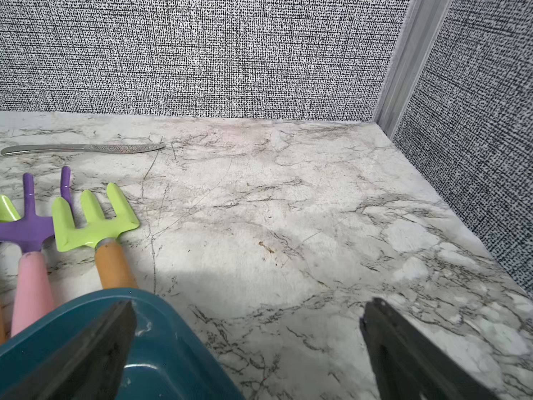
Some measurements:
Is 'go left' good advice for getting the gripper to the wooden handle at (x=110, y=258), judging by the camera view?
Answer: yes
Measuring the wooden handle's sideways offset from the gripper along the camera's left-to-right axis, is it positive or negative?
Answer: negative
